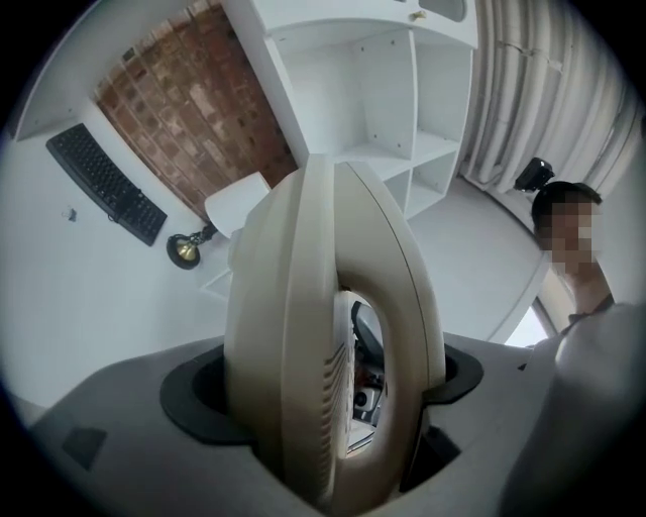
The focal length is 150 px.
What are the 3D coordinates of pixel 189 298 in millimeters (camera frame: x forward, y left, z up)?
(377, 425, -121)

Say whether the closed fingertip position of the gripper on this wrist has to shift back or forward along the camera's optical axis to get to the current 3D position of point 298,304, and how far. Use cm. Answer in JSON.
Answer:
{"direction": "back", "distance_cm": 5.4}

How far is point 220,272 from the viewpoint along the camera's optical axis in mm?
431

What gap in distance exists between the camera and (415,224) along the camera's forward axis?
1.051 meters

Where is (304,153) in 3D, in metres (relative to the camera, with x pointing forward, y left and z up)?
(0.338, 0.054, 0.264)

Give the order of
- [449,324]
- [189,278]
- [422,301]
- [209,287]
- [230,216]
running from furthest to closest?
[449,324] → [209,287] → [189,278] → [230,216] → [422,301]

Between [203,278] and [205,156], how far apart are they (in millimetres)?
427

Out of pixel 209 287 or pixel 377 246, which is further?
pixel 209 287

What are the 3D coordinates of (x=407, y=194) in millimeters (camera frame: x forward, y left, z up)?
(542, -323, 260)

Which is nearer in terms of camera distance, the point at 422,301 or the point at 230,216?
the point at 422,301

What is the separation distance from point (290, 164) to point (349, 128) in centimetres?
27.3

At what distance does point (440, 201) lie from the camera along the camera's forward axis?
1.072 meters

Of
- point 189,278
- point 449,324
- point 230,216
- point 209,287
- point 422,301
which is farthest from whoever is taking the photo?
point 449,324

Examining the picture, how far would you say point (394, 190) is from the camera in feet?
1.962

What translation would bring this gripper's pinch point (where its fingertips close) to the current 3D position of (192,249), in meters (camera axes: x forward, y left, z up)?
(0.307, 0.455, 0.086)

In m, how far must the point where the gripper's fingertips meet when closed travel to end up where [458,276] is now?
1.124

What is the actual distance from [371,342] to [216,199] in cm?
47.1

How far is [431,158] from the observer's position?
441 mm

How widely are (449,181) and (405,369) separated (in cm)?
91.5

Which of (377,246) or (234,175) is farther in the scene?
(234,175)

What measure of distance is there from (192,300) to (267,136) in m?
0.611

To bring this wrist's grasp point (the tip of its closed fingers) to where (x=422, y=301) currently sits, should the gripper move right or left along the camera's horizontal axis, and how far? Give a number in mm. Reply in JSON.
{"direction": "right", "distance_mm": 31}

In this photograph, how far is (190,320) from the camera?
13.54 inches

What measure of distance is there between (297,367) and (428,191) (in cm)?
95.5

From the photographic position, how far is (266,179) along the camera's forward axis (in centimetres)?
56.4

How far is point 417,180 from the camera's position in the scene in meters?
0.747

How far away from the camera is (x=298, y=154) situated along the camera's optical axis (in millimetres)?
409
